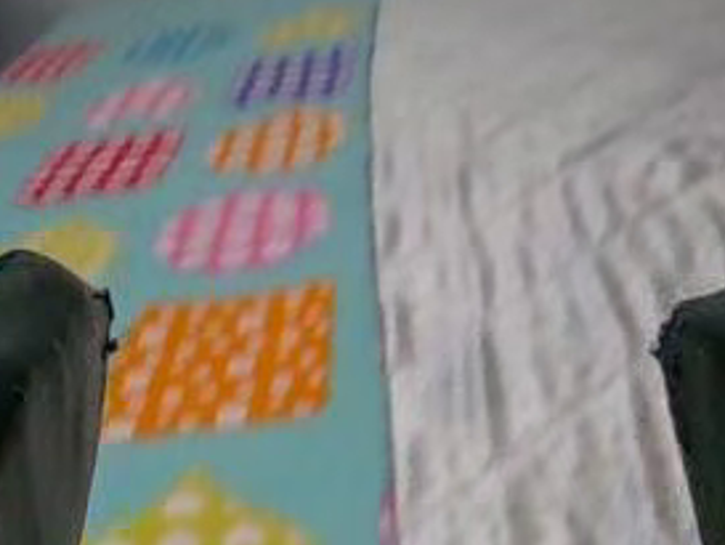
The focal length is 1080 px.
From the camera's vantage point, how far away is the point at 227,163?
34.80 inches

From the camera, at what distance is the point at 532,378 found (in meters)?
0.565

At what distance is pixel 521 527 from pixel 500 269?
23.0cm

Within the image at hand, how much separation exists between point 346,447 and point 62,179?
0.488 meters

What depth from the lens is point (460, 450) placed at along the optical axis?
52.0 cm

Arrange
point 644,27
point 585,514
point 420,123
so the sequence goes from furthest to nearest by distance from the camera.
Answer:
point 644,27
point 420,123
point 585,514

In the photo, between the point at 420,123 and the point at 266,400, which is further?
the point at 420,123

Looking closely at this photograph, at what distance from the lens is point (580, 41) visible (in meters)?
1.021

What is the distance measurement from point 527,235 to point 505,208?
1.79 inches

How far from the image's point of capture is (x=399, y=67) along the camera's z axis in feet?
3.434

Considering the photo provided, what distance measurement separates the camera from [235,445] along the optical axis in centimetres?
54.4

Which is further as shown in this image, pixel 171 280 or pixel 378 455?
pixel 171 280

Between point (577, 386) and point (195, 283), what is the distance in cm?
27.4

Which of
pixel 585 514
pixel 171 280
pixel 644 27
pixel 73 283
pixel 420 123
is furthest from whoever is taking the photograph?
pixel 644 27

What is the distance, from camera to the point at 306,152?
2.886 ft

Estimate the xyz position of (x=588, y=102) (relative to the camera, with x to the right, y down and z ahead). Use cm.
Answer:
(18.1, -13.7, 89.0)

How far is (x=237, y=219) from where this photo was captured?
0.786 metres

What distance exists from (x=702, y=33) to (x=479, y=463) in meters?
0.615

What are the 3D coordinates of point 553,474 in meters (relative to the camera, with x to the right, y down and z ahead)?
(0.086, 0.091, 0.497)

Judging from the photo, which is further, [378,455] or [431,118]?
[431,118]

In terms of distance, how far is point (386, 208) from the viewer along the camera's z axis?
0.772m

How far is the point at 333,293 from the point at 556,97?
1.115 feet

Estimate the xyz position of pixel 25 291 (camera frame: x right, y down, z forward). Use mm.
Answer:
(-28, 2, 87)
